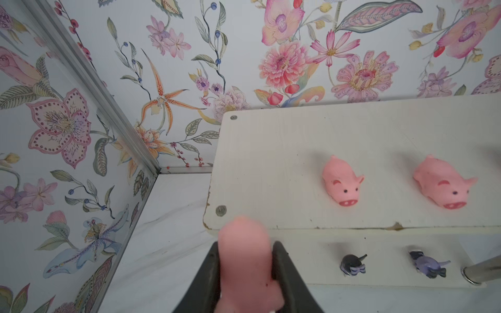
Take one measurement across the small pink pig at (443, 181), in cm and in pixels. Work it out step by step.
Physical size: about 3.6 cm
Edge pixels: (433, 200), (452, 166)
Size in the image = sqrt((452 - 433)^2 + (200 - 166)^2) = 39 px
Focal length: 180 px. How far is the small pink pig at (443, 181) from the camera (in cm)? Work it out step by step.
Distance = focal length * physical size / size in the image = 180 * 3.6 / 39 = 16.6 cm
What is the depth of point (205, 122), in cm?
57.5
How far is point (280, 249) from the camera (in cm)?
8.5
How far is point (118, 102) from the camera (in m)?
0.53
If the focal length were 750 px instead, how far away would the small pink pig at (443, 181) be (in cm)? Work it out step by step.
Distance = focal length * physical size / size in the image = 750 * 3.6 / 39 = 69.2 cm
